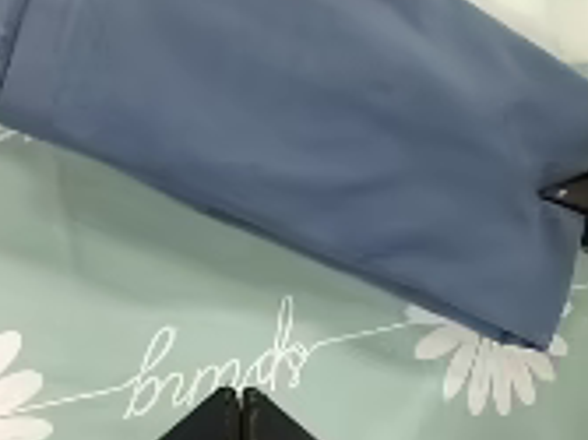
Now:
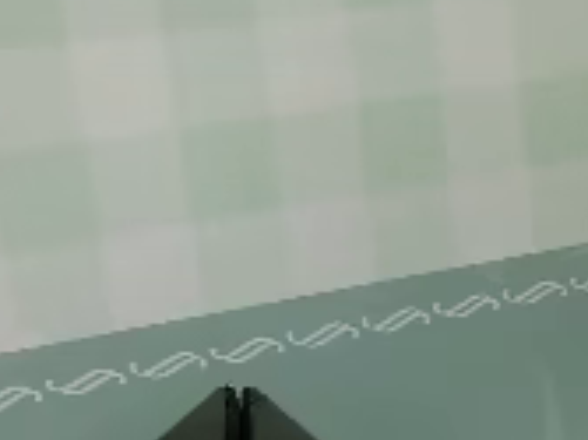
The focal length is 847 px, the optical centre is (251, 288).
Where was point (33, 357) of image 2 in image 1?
out of view
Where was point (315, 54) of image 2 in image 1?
out of view
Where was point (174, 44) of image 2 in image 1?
out of view
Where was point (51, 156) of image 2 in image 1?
out of view
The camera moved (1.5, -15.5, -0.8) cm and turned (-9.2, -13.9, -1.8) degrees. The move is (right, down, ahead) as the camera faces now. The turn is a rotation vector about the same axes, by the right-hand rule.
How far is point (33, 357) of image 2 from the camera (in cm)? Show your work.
Match in image 1: out of view, so can't triangulate
Depth by eye ≈ 34.2 cm
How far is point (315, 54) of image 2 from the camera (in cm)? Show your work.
Match in image 1: out of view, so can't triangulate
Depth by eye ≈ 35.7 cm
